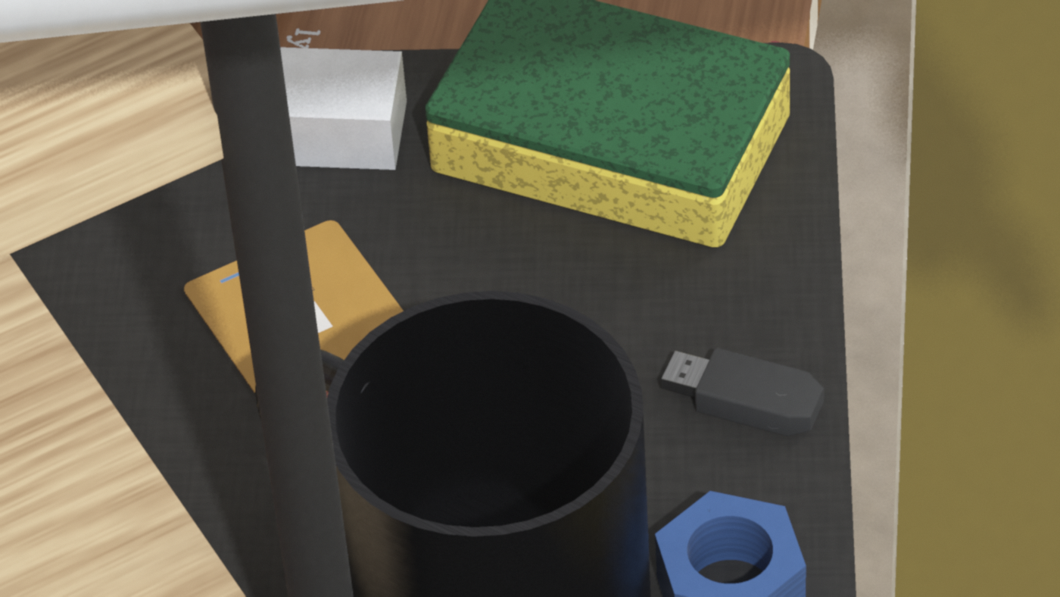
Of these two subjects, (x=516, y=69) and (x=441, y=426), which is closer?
(x=441, y=426)

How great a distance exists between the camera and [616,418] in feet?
3.615

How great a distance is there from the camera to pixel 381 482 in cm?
113.0

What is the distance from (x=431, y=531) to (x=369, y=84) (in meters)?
0.245

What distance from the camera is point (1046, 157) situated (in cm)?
226.4

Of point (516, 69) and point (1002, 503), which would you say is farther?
point (1002, 503)

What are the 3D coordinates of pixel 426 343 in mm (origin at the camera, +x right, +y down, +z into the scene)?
(-29, 13, 1105)

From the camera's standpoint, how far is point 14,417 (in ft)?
3.863

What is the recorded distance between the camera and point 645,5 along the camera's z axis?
1.302 meters

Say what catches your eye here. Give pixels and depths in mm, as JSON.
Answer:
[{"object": "nut", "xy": [730, 539], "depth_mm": 1140}]

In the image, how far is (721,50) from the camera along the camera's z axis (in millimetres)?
1245

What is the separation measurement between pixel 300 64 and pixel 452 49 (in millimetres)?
59

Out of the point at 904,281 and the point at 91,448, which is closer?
the point at 91,448

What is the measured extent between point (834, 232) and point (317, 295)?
162 mm

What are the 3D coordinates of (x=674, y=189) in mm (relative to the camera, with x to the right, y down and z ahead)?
(45, -33, 1215)

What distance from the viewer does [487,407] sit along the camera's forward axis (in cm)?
113.1

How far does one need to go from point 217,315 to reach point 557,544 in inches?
8.11

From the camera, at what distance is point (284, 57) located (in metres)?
1.259
